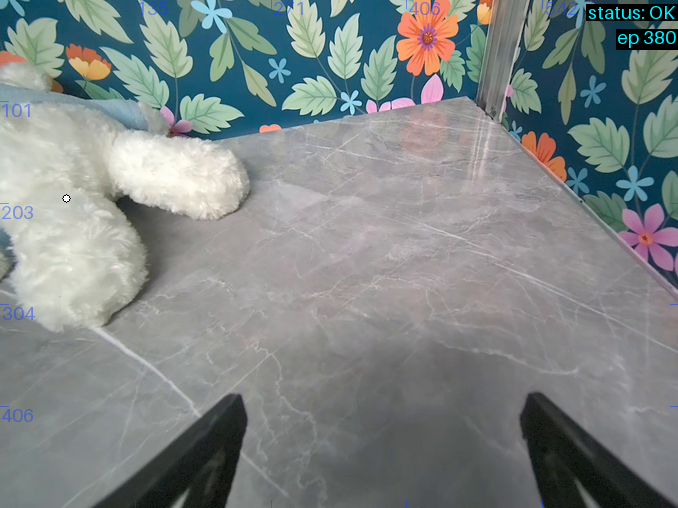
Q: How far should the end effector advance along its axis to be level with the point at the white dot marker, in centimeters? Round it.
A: 13
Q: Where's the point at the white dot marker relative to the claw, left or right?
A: left
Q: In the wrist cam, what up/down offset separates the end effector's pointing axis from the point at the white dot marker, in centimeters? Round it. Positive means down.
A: -3
